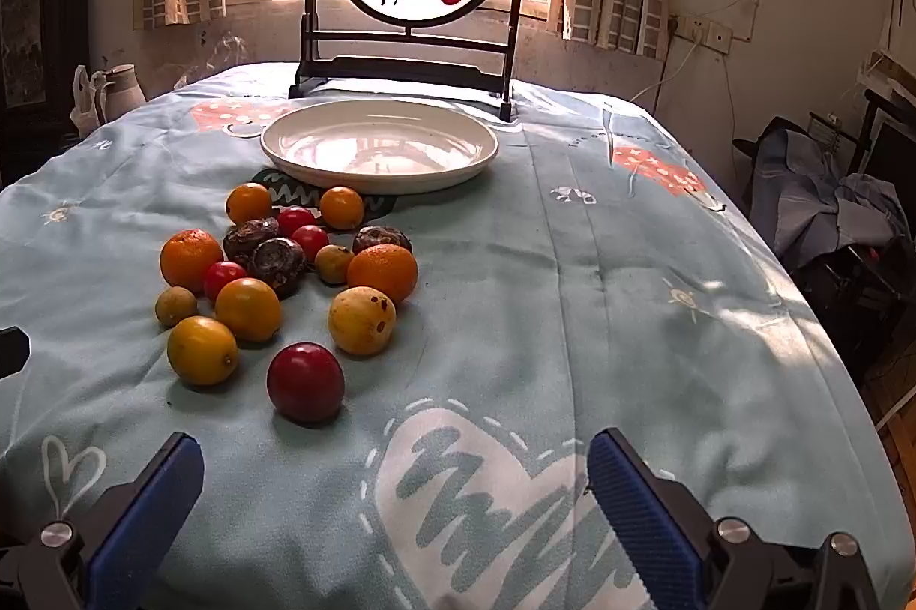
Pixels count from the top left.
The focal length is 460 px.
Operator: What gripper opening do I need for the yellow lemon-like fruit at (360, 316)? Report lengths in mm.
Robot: 37
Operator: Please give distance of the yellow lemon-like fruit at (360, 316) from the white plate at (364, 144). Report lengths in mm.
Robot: 322
